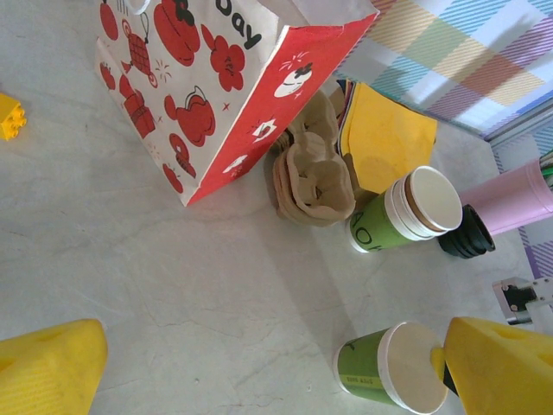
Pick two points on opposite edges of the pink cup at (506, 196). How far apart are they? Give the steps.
Real span ~ 9.8 cm
Edge pixels: (498, 176), (519, 226)
Apparent span = sqrt((519 - 498)**2 + (226 - 176)**2) = 54 px
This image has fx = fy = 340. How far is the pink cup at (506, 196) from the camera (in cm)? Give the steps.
Depth = focal length * real span / apparent span = 340 * 9.8 / 54 = 61.7 cm
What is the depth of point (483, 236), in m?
0.58
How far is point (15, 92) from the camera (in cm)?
37.1
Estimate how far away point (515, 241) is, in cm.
74.5
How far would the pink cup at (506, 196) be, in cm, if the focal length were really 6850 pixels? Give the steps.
Depth = focal length * real span / apparent span = 6850 * 9.8 / 54 = 1243.1 cm
